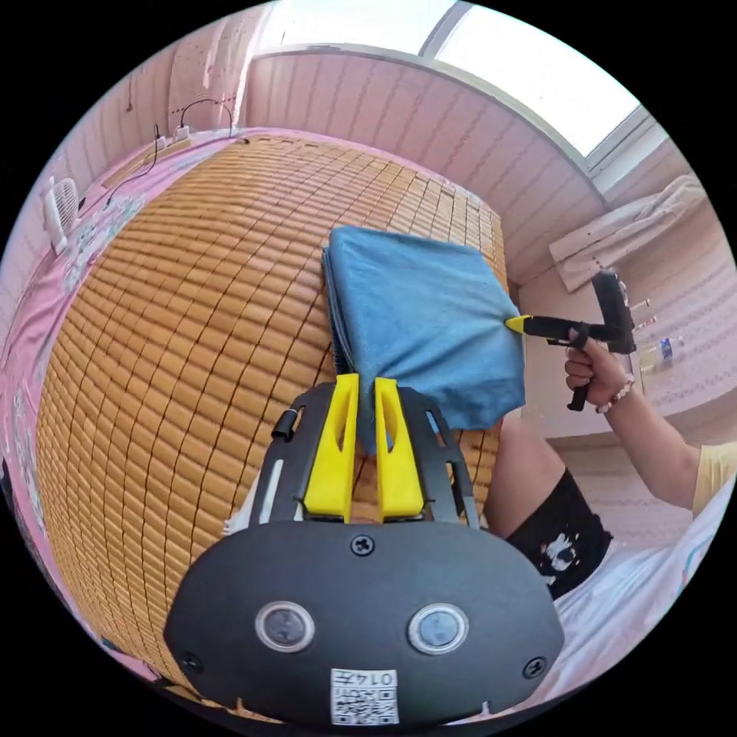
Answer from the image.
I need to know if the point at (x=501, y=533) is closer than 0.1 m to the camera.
no
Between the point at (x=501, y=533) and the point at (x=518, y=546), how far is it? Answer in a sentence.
Measured point to point, the point at (x=518, y=546) and the point at (x=501, y=533) are 0.034 m apart.
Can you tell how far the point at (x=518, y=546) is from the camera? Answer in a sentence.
The camera sees the point at (x=518, y=546) at a depth of 0.188 m.
